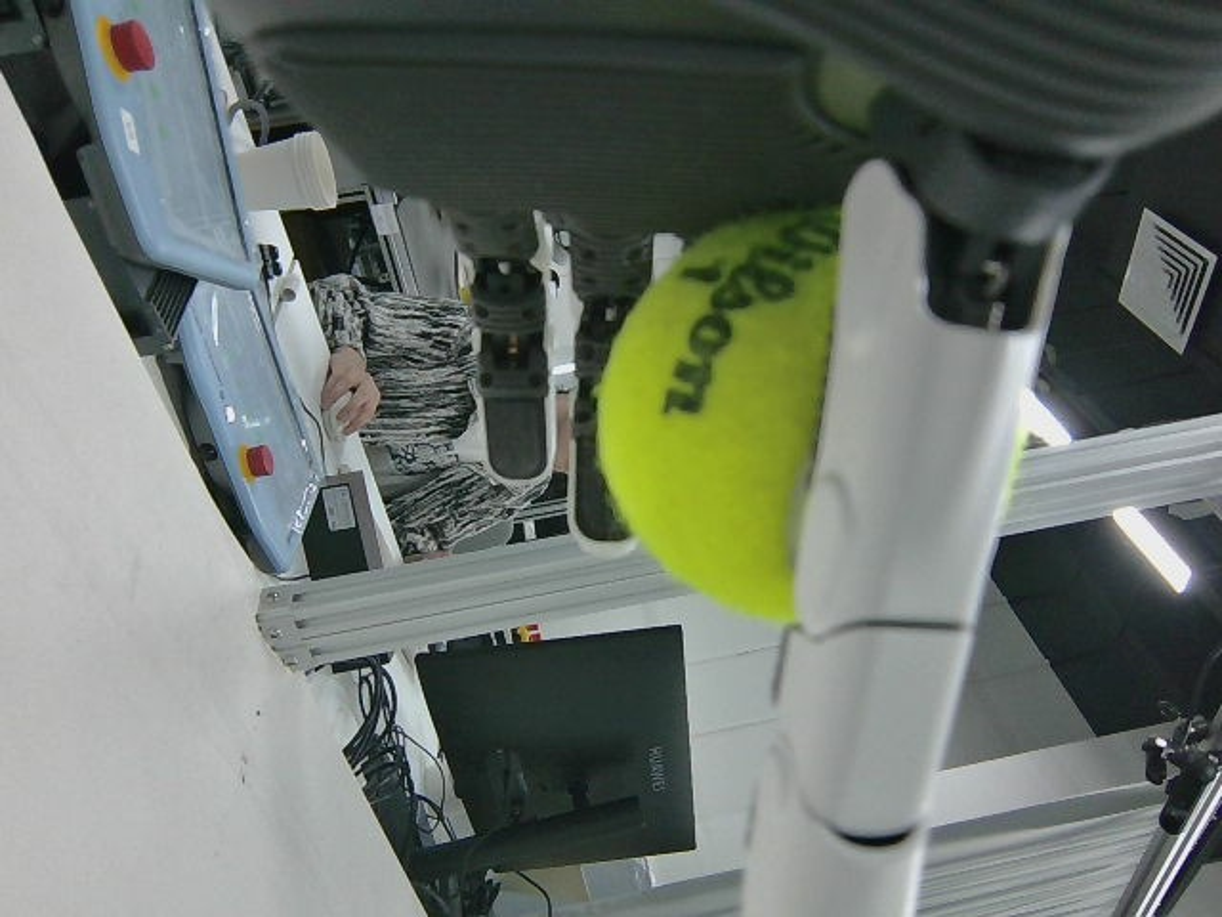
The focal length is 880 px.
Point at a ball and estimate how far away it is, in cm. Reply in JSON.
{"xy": [711, 392], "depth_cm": 10.7}
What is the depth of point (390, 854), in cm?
88.6
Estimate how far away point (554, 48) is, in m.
0.085
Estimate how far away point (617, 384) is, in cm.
11.7
